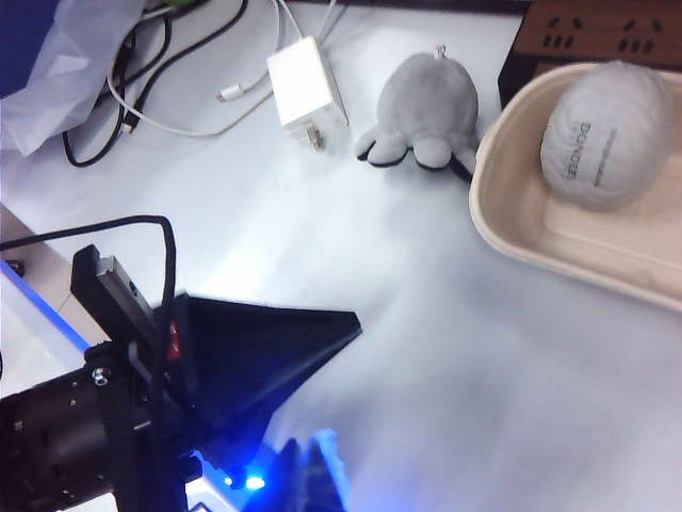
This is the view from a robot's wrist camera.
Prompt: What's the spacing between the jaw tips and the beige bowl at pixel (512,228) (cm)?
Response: Approx. 22 centimeters

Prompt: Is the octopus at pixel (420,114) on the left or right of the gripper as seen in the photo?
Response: Right

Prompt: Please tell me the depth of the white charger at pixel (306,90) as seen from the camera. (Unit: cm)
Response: Approx. 35 centimeters

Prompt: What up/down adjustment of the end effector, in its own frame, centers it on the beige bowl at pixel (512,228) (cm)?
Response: 5 centimeters down

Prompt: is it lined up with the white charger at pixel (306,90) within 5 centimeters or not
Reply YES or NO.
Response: YES

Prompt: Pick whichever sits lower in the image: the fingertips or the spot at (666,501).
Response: The spot at (666,501)

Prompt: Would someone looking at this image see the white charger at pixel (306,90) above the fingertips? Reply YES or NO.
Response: YES

